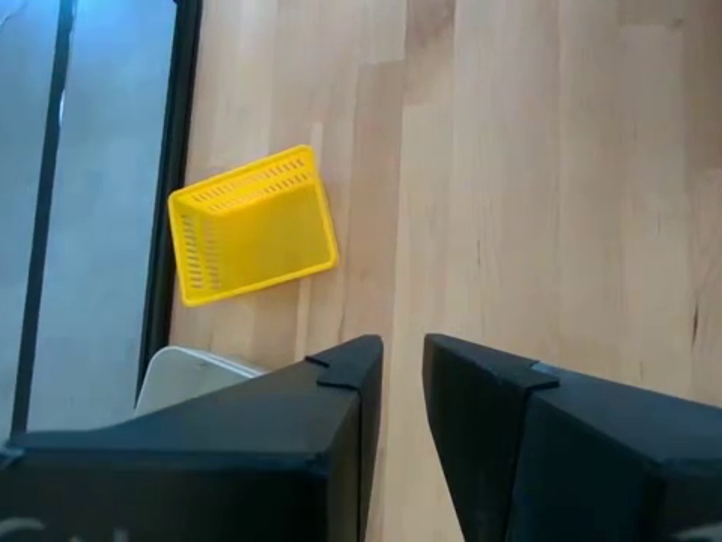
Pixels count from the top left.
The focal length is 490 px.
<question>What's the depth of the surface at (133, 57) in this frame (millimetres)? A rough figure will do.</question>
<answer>1488 mm, roughly.</answer>
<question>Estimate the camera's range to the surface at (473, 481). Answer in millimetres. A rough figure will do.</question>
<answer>76 mm.</answer>
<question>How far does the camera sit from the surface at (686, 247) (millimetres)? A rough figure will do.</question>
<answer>About 382 mm.</answer>
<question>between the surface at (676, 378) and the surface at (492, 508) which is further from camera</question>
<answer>I think the surface at (676, 378).</answer>
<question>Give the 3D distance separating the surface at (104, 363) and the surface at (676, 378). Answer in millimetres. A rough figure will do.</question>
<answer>Roughly 1388 mm in a straight line.</answer>
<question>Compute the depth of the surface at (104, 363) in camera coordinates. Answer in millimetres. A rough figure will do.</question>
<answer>I'd estimate 1354 mm.</answer>
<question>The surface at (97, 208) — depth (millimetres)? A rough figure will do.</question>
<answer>It's 1446 mm away.</answer>
